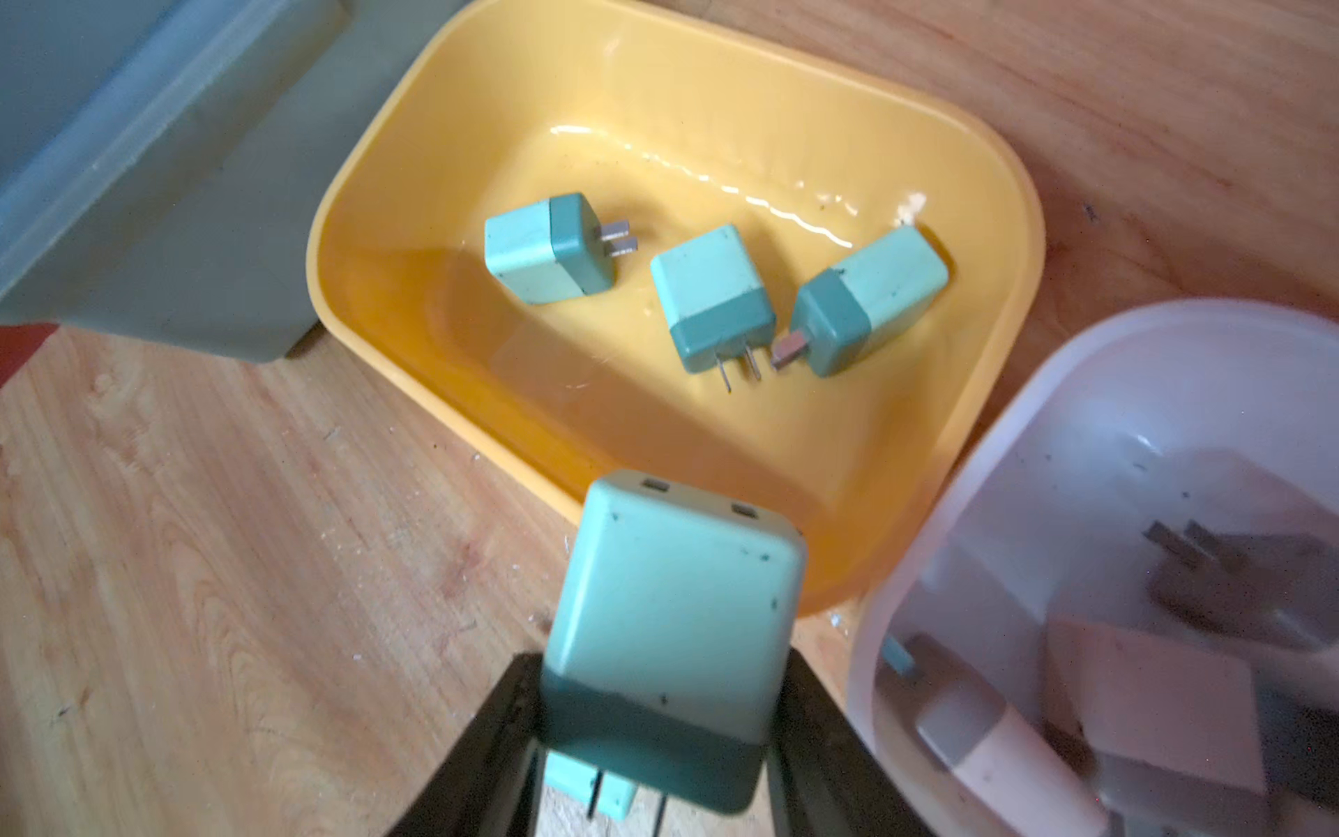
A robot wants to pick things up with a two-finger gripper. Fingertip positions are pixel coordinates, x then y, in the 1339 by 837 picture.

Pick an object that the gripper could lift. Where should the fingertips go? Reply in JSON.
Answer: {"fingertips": [[504, 299], [651, 235]]}

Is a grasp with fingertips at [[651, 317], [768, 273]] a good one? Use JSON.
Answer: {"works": true}

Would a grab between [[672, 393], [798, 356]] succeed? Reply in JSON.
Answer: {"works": false, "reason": "blocked"}

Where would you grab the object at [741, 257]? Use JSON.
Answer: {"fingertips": [[637, 341], [793, 274]]}

